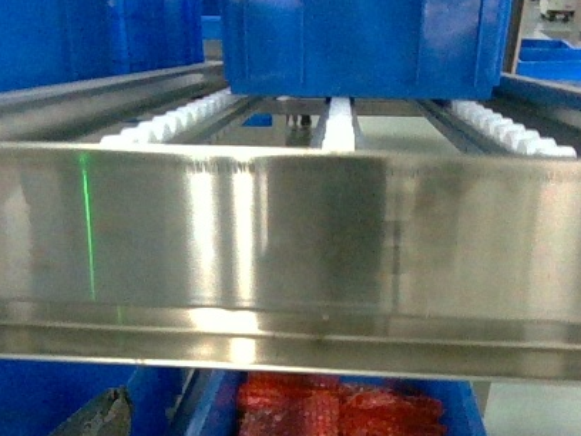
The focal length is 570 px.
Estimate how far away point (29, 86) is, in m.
0.512
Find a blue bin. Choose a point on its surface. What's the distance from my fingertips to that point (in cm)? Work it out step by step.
Where the fingertips would meet: at (354, 404), depth ≈ 10.1 cm
Blue bin: at (362, 13), depth ≈ 63.9 cm
Forward = object depth - fingertip depth = 63.9 - 10.1 = 53.8 cm
Right of the fingertips ≈ 5.7 cm
Down from the fingertips ≈ -31.7 cm
Distance = √(forward² + right² + down²) = √(53.8² + 5.7² + (-31.7)²) = 62.7 cm
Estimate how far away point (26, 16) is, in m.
0.498
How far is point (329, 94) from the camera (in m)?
0.682
